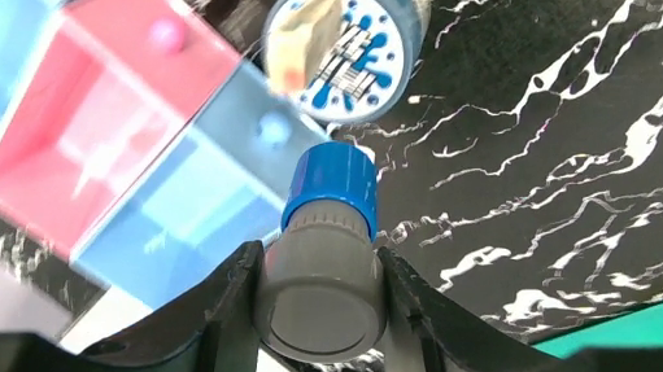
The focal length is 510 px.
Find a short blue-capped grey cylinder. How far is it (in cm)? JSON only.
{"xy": [319, 297], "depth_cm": 11.3}
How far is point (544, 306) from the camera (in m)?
0.35
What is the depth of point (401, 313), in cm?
10.8
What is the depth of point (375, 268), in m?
0.12
